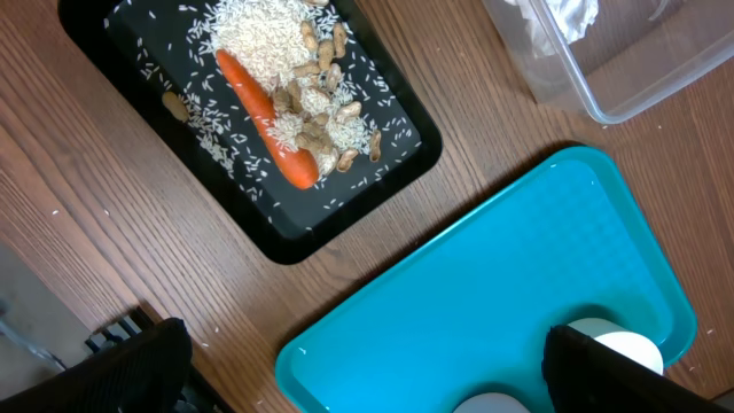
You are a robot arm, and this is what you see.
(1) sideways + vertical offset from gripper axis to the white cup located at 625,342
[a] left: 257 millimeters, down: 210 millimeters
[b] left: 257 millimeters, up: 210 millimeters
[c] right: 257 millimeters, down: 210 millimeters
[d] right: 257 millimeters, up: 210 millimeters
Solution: c
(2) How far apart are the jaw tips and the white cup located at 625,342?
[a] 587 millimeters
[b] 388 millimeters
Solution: b
